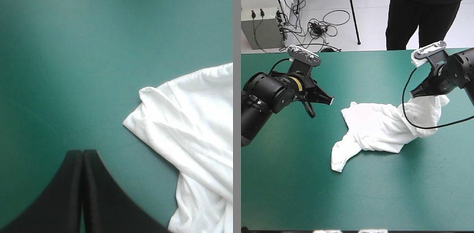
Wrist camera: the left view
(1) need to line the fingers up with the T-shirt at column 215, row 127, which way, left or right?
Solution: right
